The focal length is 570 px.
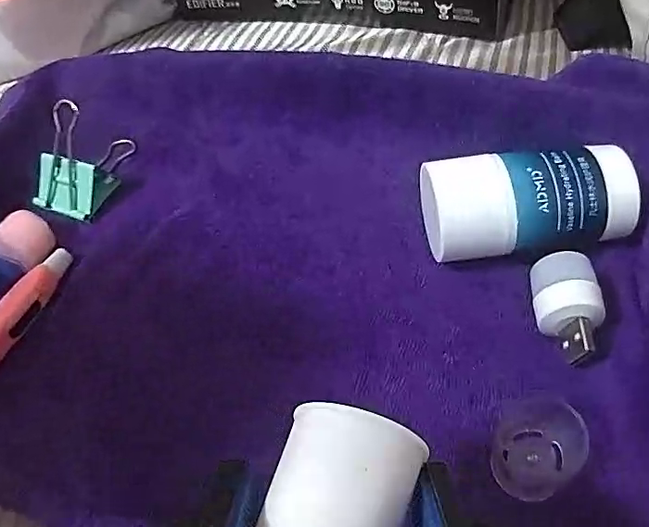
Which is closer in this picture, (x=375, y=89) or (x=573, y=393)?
(x=573, y=393)

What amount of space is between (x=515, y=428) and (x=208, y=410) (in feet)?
0.328

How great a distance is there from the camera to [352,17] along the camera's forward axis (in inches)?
12.82

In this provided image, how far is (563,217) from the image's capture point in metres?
0.180

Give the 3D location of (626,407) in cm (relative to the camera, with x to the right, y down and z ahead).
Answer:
(9.7, 4.4, 16.0)

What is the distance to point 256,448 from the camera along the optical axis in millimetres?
172

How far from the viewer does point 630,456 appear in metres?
0.150

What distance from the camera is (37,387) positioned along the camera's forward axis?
0.197m

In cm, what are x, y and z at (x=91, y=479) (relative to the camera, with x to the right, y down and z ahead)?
(-7.9, 7.1, 17.1)

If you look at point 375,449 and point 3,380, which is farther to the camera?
point 3,380

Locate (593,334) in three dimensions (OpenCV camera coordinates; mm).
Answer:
(91, 22, 177)

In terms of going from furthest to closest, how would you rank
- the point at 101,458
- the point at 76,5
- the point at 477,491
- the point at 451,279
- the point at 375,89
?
the point at 76,5
the point at 375,89
the point at 451,279
the point at 101,458
the point at 477,491

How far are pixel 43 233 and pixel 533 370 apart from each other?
8.10 inches

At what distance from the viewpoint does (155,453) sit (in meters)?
0.175

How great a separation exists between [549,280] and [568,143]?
7.4 centimetres

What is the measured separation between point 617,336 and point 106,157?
24.7 centimetres

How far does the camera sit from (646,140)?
0.194 meters

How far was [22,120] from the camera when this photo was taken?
0.271 metres

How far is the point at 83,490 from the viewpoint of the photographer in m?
0.168

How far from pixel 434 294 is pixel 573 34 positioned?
0.686ft

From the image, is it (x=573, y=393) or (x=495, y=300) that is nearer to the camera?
(x=573, y=393)

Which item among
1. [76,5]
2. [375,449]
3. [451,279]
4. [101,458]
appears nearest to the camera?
[375,449]
